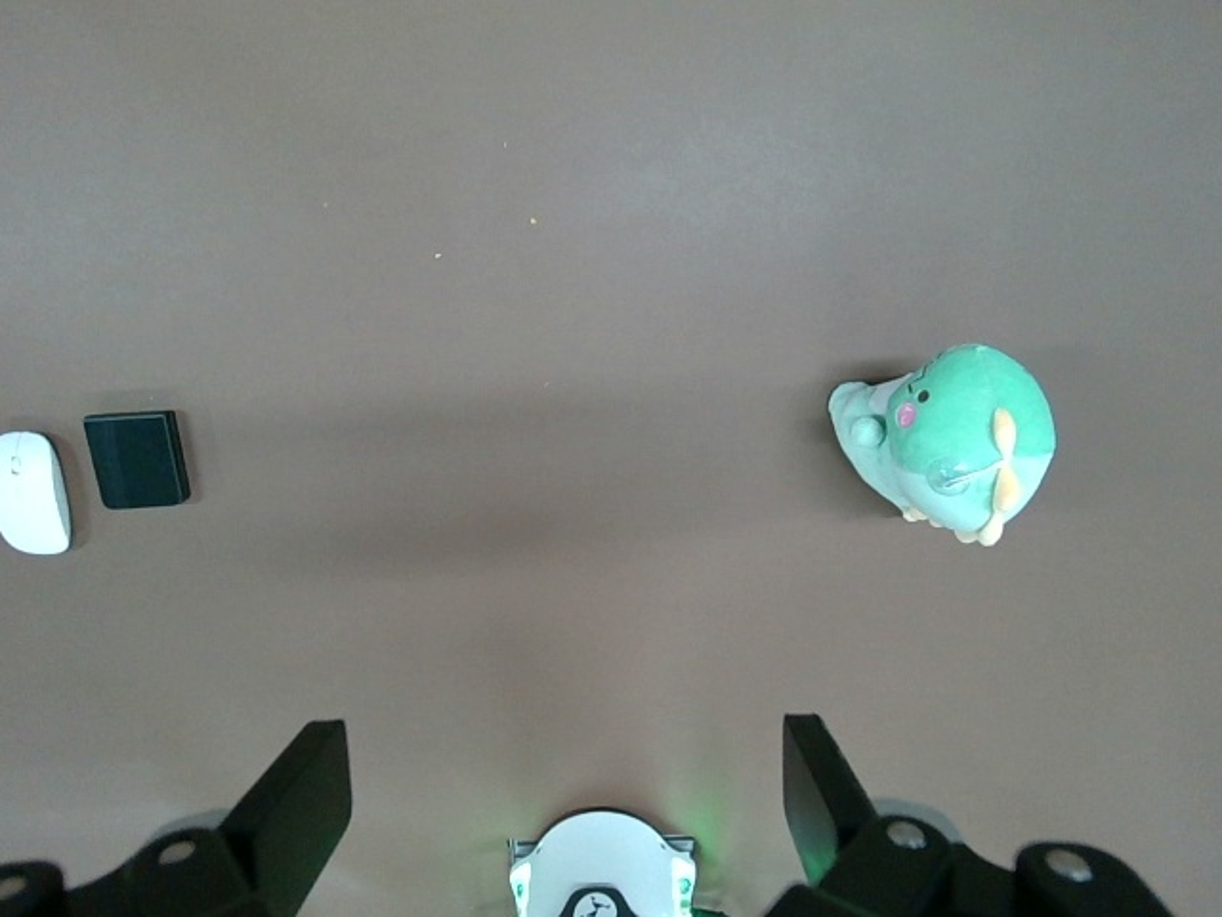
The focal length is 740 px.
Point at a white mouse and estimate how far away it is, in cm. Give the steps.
Pixel: (35, 524)
Endpoints: (35, 432), (35, 553)
Size in pixels = 553 − 432 = 121 px
Actual size ≈ 11.0 cm
Depth = focal length × actual size ÷ size in pixels = 740 × 11.0 ÷ 121 = 67.3 cm
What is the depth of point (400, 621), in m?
0.689
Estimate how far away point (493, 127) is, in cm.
58.1
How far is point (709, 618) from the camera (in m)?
0.685
